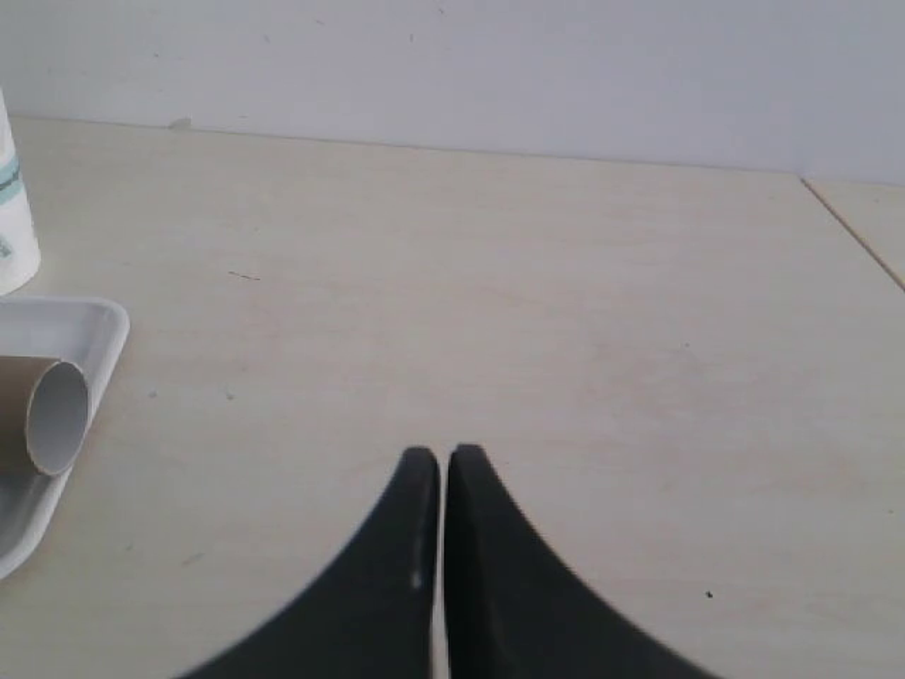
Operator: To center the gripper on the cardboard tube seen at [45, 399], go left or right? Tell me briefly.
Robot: Going by the photo, left.
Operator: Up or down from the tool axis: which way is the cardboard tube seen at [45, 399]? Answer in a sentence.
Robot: The gripper should go down.
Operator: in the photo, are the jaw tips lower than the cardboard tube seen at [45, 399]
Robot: Yes.
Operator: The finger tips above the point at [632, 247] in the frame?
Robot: No.
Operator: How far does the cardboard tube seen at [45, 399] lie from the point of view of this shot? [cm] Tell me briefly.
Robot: 31.0 cm, roughly.
